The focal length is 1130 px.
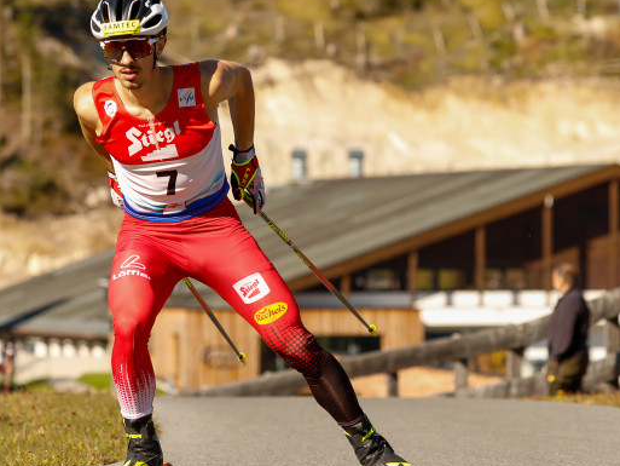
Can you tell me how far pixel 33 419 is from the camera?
8522mm

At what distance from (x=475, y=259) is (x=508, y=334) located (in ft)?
96.5

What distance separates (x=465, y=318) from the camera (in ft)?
133

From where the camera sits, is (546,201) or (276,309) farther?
(546,201)

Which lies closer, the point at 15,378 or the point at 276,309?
the point at 276,309

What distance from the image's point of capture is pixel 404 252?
116ft

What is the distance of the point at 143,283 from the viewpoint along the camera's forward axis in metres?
5.38

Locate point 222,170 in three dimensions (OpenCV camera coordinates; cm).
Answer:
(-43, -31, 561)

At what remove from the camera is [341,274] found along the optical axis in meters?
33.9

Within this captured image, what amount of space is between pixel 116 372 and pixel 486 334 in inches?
332

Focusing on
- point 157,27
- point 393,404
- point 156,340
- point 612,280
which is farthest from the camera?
point 612,280

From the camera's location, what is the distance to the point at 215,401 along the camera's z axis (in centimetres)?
1160

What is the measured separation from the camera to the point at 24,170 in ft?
256

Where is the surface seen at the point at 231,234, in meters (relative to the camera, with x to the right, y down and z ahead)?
(-0.39, 0.01, 5.55)

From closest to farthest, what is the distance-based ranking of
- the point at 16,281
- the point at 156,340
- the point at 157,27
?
the point at 157,27 → the point at 156,340 → the point at 16,281

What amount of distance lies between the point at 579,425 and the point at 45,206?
230 feet

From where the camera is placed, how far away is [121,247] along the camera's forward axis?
5658 millimetres

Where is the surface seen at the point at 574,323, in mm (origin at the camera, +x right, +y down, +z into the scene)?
(2843, 975, 12257)

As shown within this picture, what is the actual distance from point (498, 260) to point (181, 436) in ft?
120

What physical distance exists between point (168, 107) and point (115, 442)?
108 inches

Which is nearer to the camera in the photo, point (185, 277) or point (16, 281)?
point (185, 277)

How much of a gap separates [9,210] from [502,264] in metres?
41.6

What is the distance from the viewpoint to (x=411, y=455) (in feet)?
23.3
